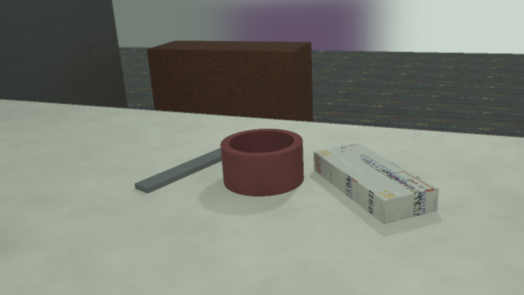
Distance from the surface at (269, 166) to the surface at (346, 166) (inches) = 3.4
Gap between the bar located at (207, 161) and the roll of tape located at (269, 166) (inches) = 1.5
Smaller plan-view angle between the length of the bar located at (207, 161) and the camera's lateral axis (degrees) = 50
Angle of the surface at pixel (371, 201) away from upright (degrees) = 0
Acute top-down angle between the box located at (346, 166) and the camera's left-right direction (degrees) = 69
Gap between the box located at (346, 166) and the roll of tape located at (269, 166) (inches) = 0.7
